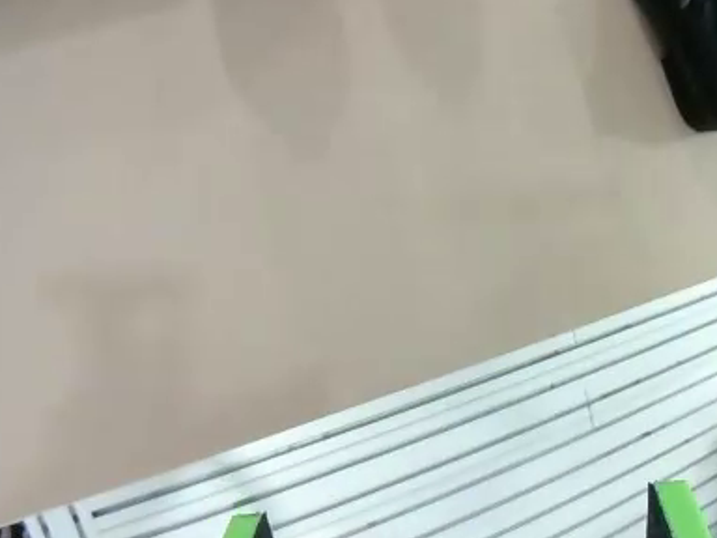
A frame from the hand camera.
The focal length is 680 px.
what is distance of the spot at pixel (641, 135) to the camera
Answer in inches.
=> Approximately 19.7 inches.
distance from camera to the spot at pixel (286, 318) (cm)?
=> Depth: 41.9 centimeters.
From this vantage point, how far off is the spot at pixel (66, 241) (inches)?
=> The depth is 15.1 inches.
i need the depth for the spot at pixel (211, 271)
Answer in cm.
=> 40.7 centimeters.
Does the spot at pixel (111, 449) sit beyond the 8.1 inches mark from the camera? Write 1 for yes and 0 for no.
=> 1
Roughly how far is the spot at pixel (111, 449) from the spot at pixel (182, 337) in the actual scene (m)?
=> About 0.082 meters apart.
